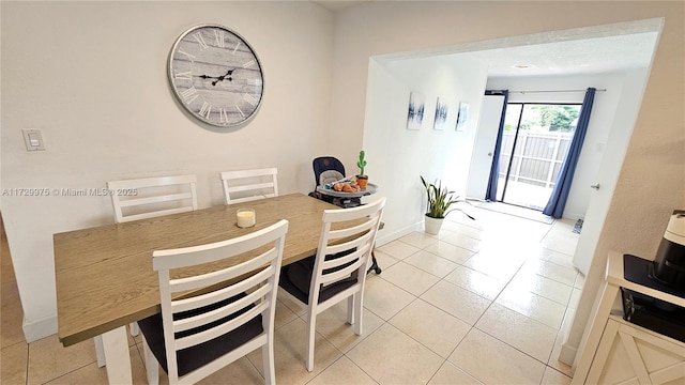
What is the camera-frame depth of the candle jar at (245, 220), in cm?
166.1
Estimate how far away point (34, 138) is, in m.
1.530
